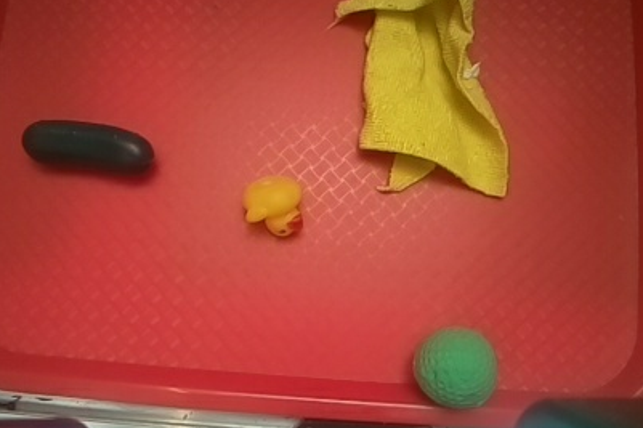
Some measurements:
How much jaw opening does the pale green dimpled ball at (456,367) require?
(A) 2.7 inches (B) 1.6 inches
B
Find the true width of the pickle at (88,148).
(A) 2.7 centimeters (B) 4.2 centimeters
A
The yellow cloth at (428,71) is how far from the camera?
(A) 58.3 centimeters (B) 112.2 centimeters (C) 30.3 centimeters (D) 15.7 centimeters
C
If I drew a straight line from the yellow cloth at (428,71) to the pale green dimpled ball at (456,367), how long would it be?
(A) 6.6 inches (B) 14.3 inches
A
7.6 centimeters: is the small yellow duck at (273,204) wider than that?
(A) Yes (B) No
B
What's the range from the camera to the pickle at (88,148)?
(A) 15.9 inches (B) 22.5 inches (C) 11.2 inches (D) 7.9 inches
C
